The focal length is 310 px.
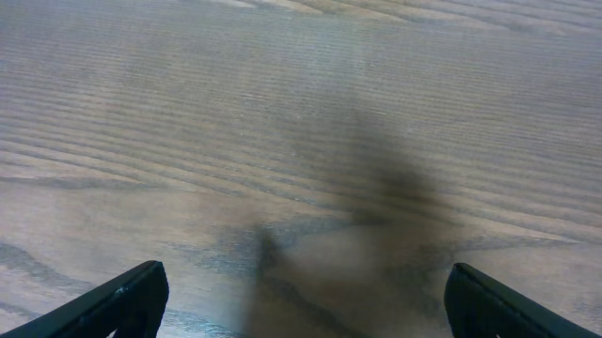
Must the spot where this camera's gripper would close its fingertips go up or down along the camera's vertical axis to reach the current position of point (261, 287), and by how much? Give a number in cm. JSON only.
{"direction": "down", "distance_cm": 3.1}

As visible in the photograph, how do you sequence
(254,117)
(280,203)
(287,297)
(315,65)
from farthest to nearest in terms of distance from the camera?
(315,65) → (254,117) → (280,203) → (287,297)

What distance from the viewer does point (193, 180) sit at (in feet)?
0.65

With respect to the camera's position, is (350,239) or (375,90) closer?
(350,239)

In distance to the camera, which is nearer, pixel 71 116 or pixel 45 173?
pixel 45 173

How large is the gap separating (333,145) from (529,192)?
0.413ft

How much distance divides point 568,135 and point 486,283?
0.20 metres

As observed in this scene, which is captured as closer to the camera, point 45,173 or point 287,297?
point 287,297

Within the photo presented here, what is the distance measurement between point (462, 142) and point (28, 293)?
0.912 feet

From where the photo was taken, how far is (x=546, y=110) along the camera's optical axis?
21.8cm

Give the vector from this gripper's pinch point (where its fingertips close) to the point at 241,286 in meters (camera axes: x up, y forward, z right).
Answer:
(-0.031, 0.073, -0.033)

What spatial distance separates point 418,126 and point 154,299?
0.619ft

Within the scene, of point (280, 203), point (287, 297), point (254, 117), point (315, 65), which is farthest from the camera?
point (315, 65)

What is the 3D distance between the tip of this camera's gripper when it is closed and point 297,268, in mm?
79

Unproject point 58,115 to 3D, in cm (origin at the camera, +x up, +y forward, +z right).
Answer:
(4.1, 22.3, -18.0)

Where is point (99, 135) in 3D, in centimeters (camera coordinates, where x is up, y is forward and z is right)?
(2.4, 21.4, -14.4)

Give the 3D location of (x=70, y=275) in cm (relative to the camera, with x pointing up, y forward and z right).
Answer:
(-6.0, 17.2, -13.2)

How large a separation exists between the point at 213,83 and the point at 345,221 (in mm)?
145

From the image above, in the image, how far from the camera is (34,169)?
0.20 m

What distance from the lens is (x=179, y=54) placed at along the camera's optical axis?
0.25 metres

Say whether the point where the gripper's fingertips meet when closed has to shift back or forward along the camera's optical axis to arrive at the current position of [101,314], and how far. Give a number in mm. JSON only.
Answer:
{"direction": "back", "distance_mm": 29}

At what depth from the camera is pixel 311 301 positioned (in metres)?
0.16

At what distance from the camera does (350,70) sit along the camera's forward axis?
0.780 feet

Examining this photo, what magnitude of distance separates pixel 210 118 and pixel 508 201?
204mm

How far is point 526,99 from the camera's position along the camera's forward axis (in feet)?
0.73

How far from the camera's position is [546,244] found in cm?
17.5

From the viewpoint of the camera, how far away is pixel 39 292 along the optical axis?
0.17m
